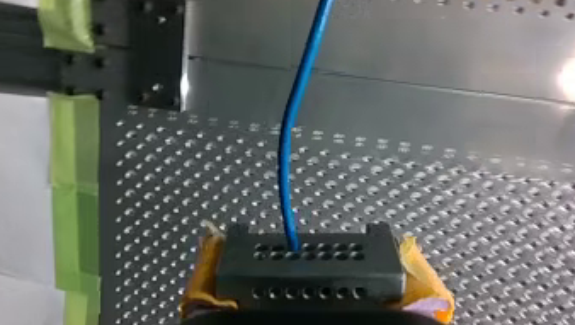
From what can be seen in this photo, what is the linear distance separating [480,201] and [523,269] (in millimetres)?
78

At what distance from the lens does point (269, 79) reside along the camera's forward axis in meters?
0.47

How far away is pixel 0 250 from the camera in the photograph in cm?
56.8

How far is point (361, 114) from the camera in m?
0.46

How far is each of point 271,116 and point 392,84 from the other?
0.371 ft

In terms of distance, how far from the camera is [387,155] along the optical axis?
1.531 ft

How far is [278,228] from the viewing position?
503mm

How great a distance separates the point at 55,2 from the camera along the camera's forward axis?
0.48 m

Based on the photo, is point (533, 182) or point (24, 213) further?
point (24, 213)

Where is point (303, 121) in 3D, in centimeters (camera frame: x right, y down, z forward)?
(1.5, -3.8, 47.2)

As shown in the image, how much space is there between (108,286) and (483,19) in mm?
455

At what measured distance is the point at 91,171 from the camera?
0.52m

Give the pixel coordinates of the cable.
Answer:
[300, 91]

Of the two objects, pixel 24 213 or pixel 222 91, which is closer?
pixel 222 91

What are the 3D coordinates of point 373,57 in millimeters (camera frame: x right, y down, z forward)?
(75, -92, 448)

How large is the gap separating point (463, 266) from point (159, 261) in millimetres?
307

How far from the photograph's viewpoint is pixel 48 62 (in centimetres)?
50.4

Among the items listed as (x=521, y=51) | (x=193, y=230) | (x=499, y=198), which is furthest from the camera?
(x=193, y=230)
